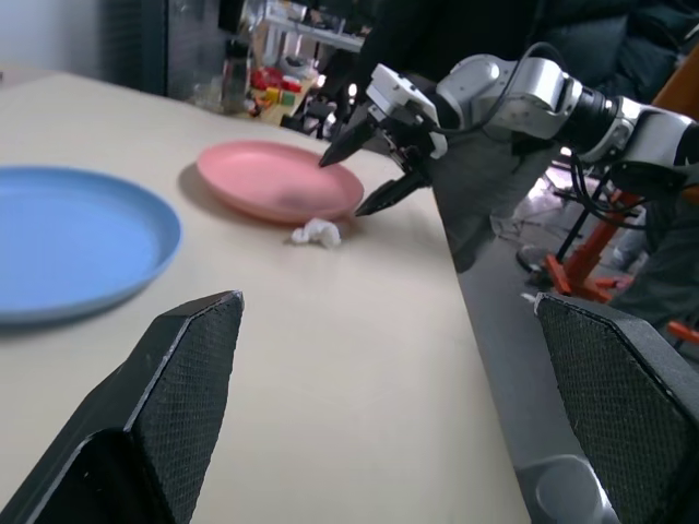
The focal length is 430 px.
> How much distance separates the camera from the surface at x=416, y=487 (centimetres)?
24.1 centimetres.
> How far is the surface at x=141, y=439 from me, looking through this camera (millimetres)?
58 millimetres.
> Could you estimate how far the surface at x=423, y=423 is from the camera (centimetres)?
28.1 centimetres.
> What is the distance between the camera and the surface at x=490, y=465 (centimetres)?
26.6 centimetres.
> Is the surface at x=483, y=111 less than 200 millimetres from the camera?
Nope.
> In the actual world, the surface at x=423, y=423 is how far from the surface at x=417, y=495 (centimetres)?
5.1 centimetres.
